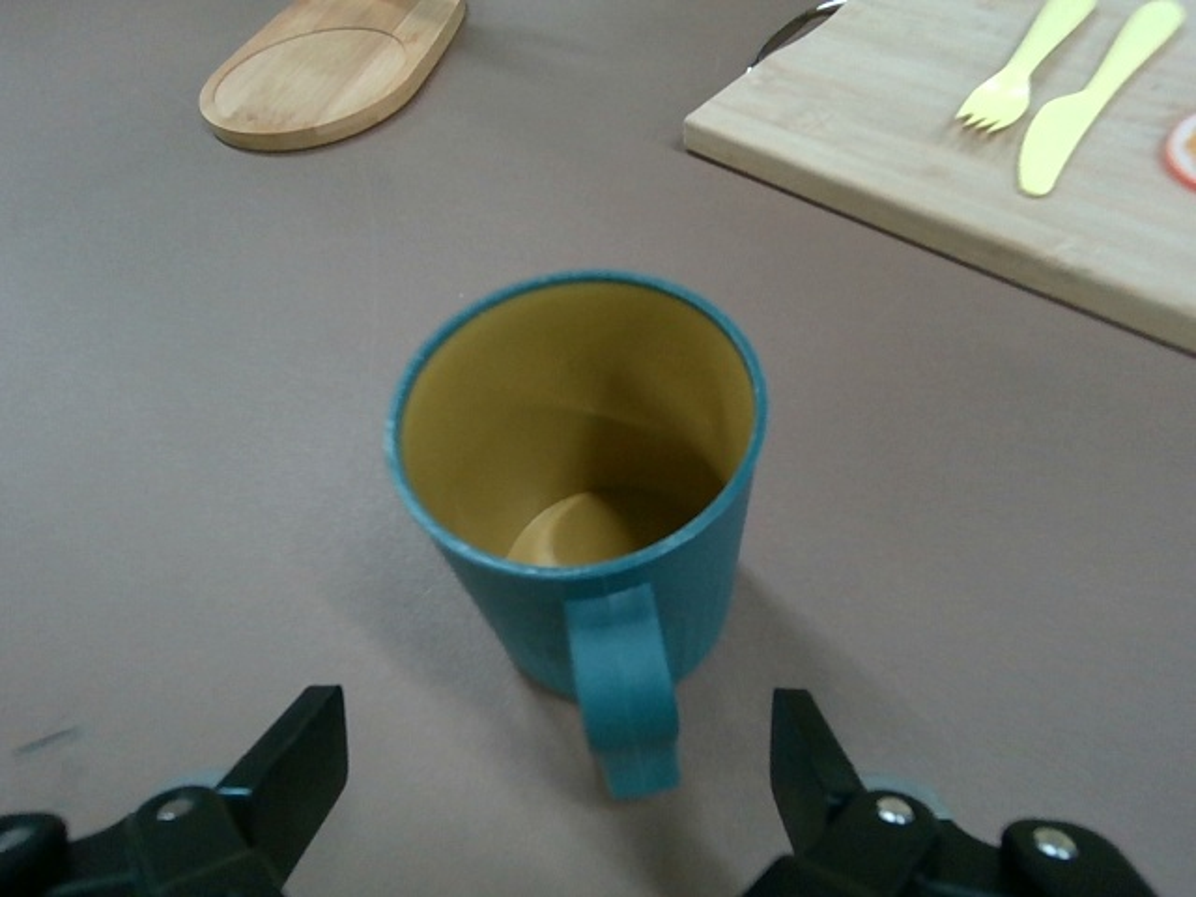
Which way does the small handle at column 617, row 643 need to move relative to the camera to reach the cup, farther or closer?
farther
The small handle remains still. In the picture, must the cup travel down or up to get to it?
down
Suppose the fingers open to 0.04 metres. Is the small handle too wide to slip between them?
no
